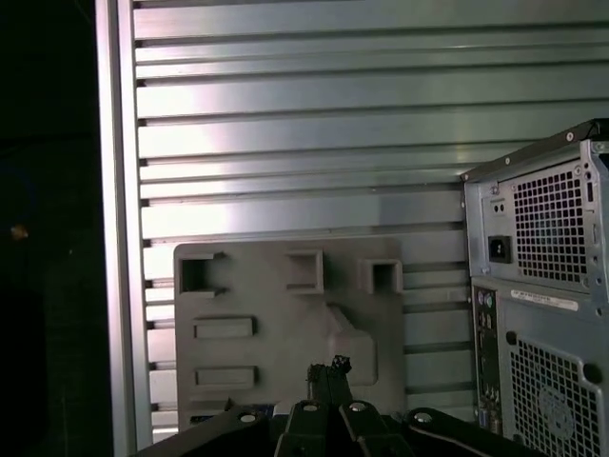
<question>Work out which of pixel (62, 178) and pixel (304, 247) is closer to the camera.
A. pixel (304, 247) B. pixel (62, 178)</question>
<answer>A. pixel (304, 247)</answer>
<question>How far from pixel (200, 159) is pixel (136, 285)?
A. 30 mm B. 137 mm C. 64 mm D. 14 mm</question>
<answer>B. 137 mm</answer>
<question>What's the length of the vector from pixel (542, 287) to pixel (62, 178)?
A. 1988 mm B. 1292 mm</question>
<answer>B. 1292 mm</answer>
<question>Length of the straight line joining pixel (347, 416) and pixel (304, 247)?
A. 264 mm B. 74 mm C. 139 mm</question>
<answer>A. 264 mm</answer>
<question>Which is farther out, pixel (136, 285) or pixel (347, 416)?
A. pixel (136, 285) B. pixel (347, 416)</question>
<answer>A. pixel (136, 285)</answer>
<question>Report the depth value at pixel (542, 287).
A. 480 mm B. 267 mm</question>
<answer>B. 267 mm</answer>
